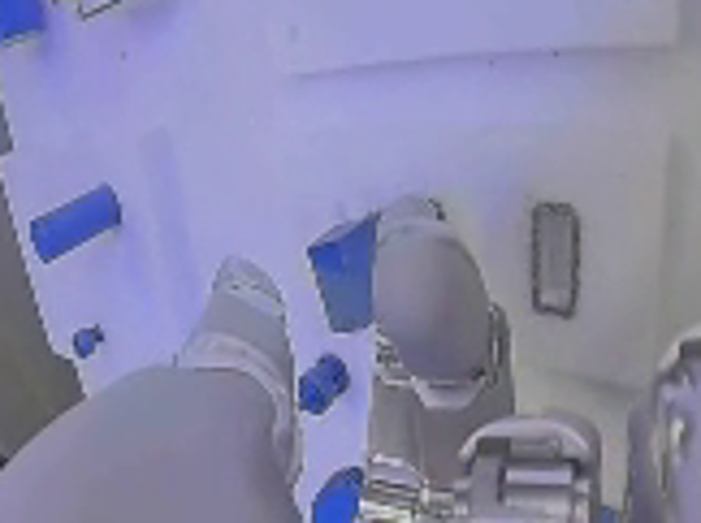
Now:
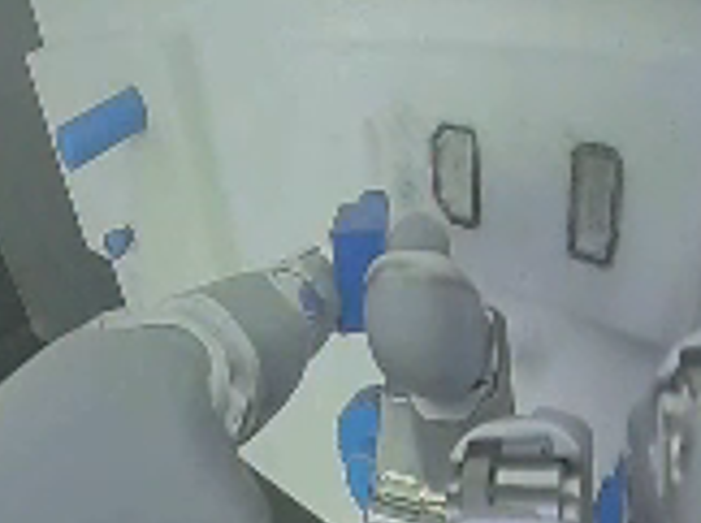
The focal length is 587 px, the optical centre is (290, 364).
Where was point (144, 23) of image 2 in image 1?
[119, 124]
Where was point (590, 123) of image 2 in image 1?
[547, 184]
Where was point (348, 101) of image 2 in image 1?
[320, 187]
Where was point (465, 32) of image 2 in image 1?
[429, 115]
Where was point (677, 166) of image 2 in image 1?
[627, 215]
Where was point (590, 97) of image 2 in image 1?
[546, 162]
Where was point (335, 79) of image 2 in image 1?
[307, 168]
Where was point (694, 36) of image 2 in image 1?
[635, 99]
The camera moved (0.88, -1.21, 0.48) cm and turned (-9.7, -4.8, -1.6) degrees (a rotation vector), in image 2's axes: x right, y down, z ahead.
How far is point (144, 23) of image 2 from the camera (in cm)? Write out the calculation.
Match in image 1: (119, 124)
Lens distortion: too large to triangulate
Depth by eye ≈ 22.4 cm
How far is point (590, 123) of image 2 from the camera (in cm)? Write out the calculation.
Match in image 1: (547, 184)
Lens distortion: too large to triangulate
Depth by eye ≈ 11.3 cm
